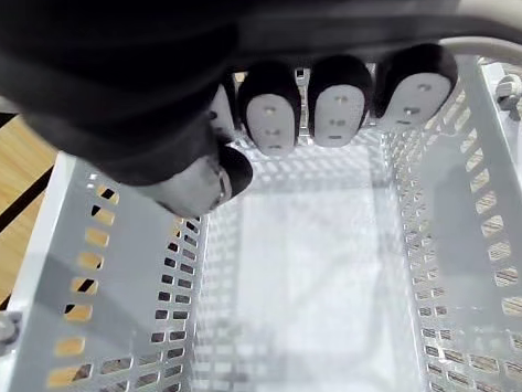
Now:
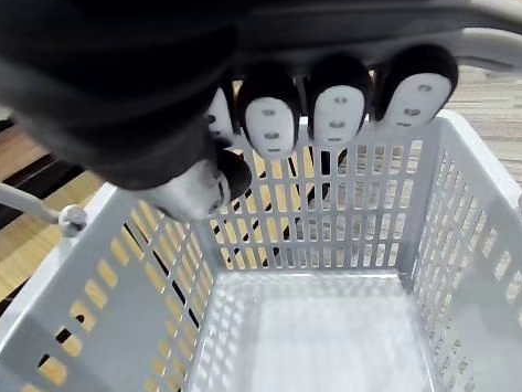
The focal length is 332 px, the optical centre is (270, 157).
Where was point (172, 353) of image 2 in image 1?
hidden
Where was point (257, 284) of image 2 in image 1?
hidden
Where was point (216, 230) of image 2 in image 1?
hidden
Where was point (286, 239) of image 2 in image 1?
hidden
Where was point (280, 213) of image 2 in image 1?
hidden
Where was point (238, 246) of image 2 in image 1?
hidden
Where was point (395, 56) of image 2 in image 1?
on the gripper
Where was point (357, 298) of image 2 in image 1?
hidden
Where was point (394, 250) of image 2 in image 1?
hidden
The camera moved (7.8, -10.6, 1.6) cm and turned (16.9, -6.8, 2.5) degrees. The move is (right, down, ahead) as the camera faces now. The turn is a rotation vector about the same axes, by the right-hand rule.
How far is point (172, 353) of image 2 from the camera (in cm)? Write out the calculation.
In image 1: hidden, so can't triangulate
Depth by eye ≈ 27.1 cm
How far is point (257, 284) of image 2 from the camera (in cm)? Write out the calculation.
In image 1: hidden, so can't triangulate
Depth by eye ≈ 37.0 cm
